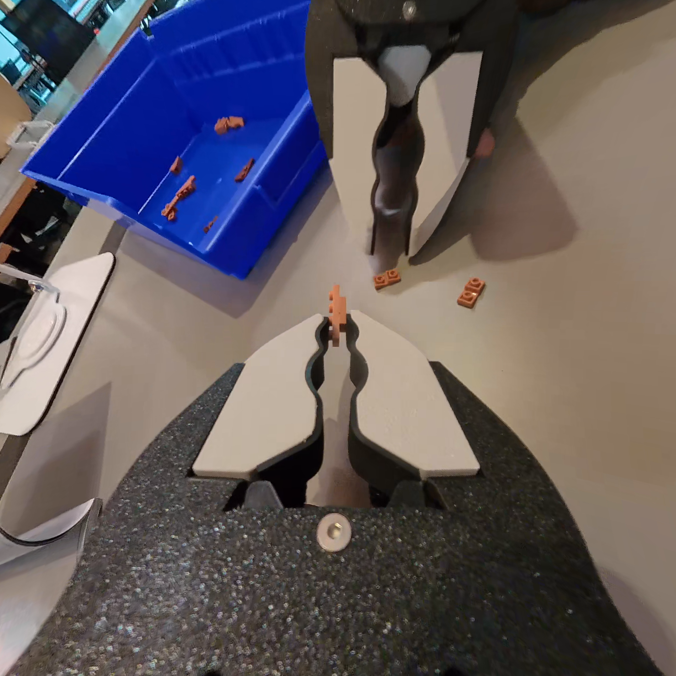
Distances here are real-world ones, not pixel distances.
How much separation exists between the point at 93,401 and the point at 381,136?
0.33 m

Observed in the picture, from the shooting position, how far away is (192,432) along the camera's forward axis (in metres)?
0.07

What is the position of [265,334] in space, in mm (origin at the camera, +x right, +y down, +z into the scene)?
(-55, -3, 212)

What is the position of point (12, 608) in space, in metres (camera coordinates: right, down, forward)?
(-0.233, 0.193, 0.204)

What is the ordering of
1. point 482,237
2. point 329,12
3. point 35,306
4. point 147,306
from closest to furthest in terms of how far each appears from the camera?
point 329,12, point 482,237, point 147,306, point 35,306

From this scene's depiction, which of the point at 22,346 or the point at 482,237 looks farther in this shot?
the point at 22,346

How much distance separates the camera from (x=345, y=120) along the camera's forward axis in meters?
0.14

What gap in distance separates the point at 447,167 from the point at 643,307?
0.359ft

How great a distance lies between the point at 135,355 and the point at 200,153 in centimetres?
27.9

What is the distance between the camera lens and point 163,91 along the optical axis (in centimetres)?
35.9

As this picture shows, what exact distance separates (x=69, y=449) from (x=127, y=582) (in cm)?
30.4

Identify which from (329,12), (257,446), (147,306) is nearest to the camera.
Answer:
(257,446)

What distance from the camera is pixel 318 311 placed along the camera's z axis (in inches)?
7.84

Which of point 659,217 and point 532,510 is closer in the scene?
point 532,510

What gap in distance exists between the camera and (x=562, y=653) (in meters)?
0.04

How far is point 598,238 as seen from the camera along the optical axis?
0.472 ft

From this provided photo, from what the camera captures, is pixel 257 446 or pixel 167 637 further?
pixel 257 446

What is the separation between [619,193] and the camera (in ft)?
0.48

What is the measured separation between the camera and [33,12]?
1957mm

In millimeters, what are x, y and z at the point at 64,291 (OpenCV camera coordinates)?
(-368, -62, 383)

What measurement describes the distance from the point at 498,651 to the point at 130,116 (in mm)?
512

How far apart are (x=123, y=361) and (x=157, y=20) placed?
362 mm

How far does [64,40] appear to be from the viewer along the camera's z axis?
2.06 meters
